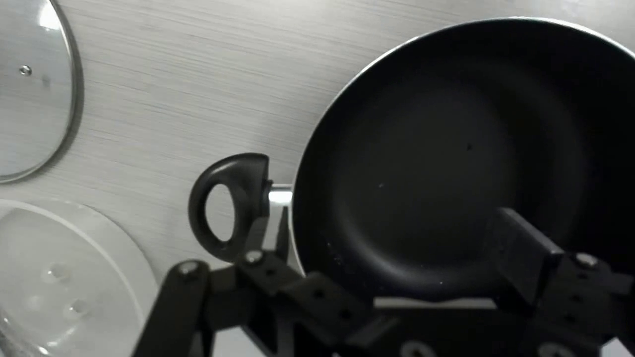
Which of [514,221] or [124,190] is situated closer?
[514,221]

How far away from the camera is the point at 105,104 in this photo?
0.36 m

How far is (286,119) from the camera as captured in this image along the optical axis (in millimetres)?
344

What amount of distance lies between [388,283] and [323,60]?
0.21 metres

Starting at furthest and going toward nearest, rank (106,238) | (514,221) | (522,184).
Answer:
1. (106,238)
2. (522,184)
3. (514,221)

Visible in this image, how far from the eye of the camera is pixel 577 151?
28.1cm

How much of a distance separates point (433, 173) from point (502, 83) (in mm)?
91

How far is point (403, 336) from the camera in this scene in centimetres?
7.7

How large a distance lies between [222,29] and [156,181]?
169 millimetres

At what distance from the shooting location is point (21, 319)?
16.77 inches

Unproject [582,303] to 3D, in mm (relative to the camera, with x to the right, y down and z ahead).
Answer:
(65, 30, 90)

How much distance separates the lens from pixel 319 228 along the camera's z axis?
1.013ft

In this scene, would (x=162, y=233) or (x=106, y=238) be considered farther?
(x=162, y=233)

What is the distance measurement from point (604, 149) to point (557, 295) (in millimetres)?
233

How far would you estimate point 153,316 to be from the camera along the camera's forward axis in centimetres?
9.0

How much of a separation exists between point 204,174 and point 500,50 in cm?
22.1

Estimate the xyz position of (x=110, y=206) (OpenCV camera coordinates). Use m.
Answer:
(-0.224, 0.028, 0.392)

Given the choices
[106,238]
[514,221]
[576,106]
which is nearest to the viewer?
[514,221]

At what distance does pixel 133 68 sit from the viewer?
1.148 ft

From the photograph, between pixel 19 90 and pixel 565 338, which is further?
pixel 19 90

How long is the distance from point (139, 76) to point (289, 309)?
0.33 metres

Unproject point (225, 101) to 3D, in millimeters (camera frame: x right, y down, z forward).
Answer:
(-88, -75, 347)

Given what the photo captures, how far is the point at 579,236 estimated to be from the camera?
288 mm
